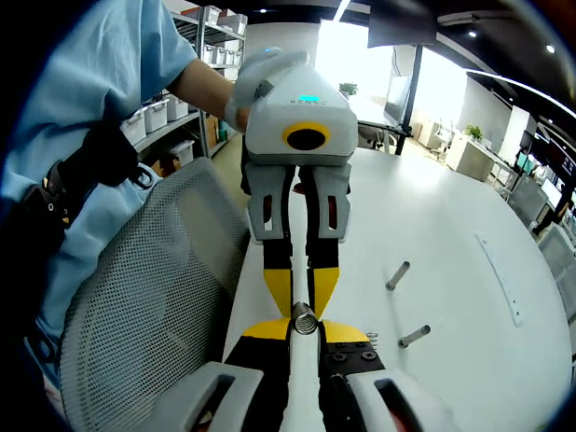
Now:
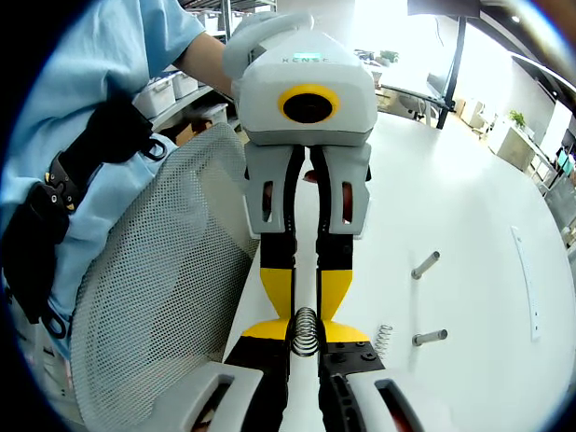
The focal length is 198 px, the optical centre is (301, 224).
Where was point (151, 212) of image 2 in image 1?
[139, 239]
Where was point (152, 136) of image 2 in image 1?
[139, 165]
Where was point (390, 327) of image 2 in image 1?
[376, 333]
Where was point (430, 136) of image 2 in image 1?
[390, 162]
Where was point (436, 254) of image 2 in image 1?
[406, 263]
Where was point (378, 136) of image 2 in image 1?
hidden
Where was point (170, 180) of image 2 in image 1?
[157, 209]
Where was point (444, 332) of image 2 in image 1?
[426, 328]
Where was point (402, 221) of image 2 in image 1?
[371, 241]
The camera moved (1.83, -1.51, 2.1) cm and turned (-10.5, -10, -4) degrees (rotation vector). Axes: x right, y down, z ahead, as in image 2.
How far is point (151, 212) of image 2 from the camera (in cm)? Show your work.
Same point in image 1: (139, 239)
Lens distortion: too large to triangulate
Depth by eye ~ 17.9 cm
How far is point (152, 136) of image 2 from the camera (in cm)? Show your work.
Same point in image 1: (139, 165)
Lens distortion: too large to triangulate
Depth by eye ~ 18.2 cm
